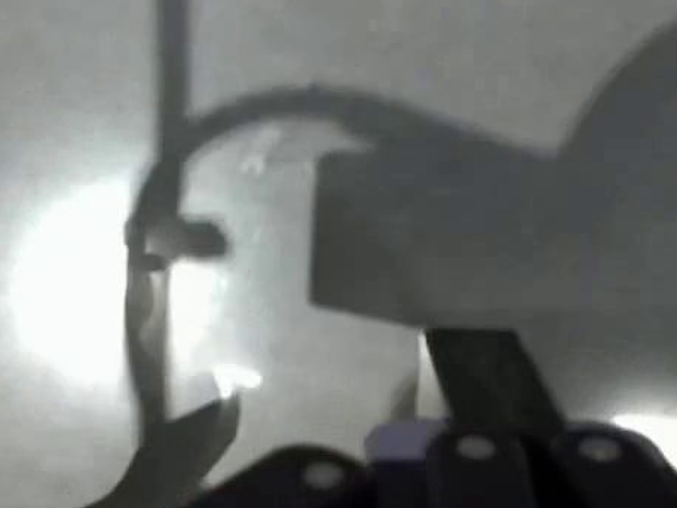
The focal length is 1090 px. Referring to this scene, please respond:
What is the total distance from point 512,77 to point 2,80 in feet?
0.318

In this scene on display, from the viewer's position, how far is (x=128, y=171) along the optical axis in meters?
0.210

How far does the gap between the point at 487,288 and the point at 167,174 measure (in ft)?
0.217

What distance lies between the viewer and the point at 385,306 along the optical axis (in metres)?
0.214

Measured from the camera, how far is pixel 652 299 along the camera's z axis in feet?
0.698

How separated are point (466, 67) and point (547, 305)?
0.048 m

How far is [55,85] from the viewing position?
0.207 metres

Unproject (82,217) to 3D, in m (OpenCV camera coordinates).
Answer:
(-0.050, -0.007, 0.212)

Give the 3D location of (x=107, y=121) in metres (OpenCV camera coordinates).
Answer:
(-0.045, -0.026, 0.208)

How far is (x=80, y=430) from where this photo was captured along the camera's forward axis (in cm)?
21.9

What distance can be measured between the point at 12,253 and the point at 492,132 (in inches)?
3.79

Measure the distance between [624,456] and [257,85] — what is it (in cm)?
10.9

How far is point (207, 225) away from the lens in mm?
212

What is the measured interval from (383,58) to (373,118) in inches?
0.44

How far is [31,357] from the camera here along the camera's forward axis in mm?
217

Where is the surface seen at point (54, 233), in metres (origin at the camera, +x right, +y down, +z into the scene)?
(-0.056, -0.004, 0.212)

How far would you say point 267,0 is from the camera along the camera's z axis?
0.204 m

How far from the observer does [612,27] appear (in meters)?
0.204
